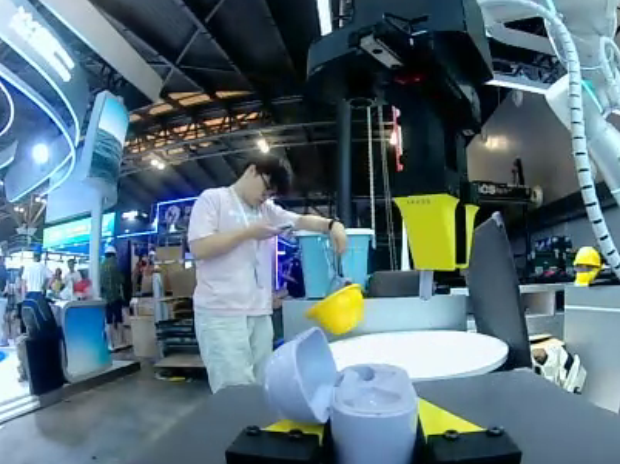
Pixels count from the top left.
Operator: Farther one, the case @ (374, 430) or the spot at (594, 316)?
1: the case @ (374, 430) 2: the spot at (594, 316)
Robot: 2
Operator: Can you tell me which is farther away, the spot at (502, 296) or the spot at (486, 367)?
1: the spot at (486, 367) 2: the spot at (502, 296)
Robot: 2
Operator: Which of these is closer to the viewer: the spot at (330, 8) or the spot at (258, 31)?
1: the spot at (330, 8) 2: the spot at (258, 31)
Robot: 1
Operator: Is the spot at (366, 48) farther from the camera than the spot at (165, 350), or is it the other way around?
1: the spot at (165, 350) 2: the spot at (366, 48)
Robot: 1
Operator: How much is the distance from the spot at (486, 367) to the case @ (374, 430)?
1: 1.374 m 2: 0.830 m
Robot: 2
Operator: Distance of the spot at (165, 350) relative to the spot at (366, 48)?
1: 3.754 m 2: 6.499 m
Robot: 1
